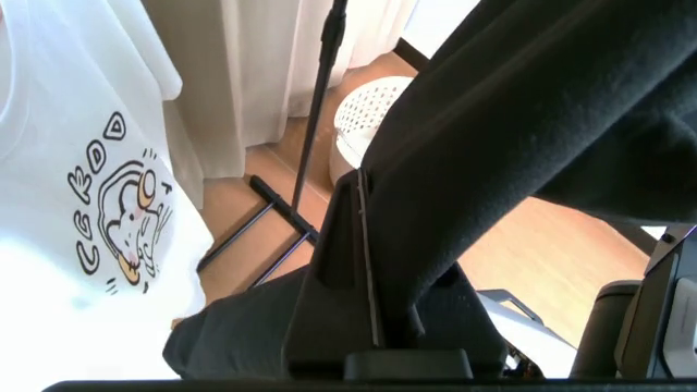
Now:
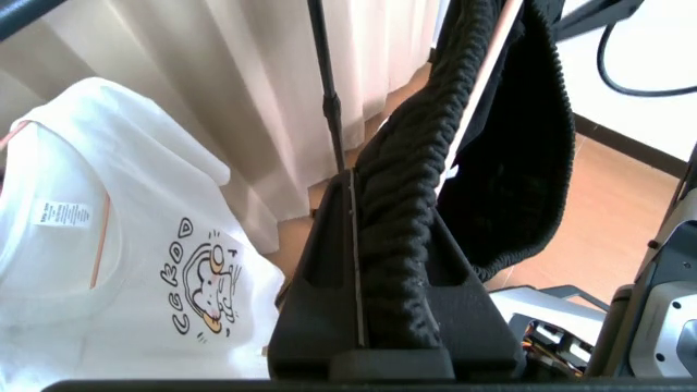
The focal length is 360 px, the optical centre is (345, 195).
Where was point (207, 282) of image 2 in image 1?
[128, 215]
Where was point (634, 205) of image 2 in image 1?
[553, 224]
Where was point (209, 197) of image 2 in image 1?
[150, 107]
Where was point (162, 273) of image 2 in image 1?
[71, 178]
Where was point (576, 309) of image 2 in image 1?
[509, 314]
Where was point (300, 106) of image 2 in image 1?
[267, 44]
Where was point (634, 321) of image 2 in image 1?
[661, 312]
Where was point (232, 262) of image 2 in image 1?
[163, 201]
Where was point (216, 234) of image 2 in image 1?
[152, 155]
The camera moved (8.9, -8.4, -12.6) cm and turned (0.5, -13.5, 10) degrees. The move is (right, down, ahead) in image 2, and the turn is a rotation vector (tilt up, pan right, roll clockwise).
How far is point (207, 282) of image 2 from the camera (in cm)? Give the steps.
Match in image 1: (128, 215)
Lens distortion: small
With the camera's turn undone = (128, 215) rotated by (-0.5, 13.5, -10) degrees = (237, 243)
Shift in y = 243 - 282 = -39 px
Pixels from centre = 243 - 195 = 48 px
Depth = (focal length × move down - pixels from centre × move ahead) / shift = (360 × (-8.4) - 48 × (-12.6)) / (-39) = (-3024 - (-604.8)) / (-39) = -2419.2 / (-39) = 62.0 cm
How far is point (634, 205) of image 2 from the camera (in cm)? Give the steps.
Match in image 1: (553, 224)
Lens distortion: small
With the camera's turn undone = (553, 224) rotated by (-0.5, 13.5, -10) degrees = (689, 181)
Shift in x = 689 - 634 = 55 px
Pixels from centre = 689 - 345 = 344 px
Depth = (focal length × move right - pixels from centre × move ahead) / shift = (360 × 8.9 - 344 × (-12.6)) / 55 = (3204 - (-4334.4)) / 55 = 7538.4 / 55 = 137.1 cm
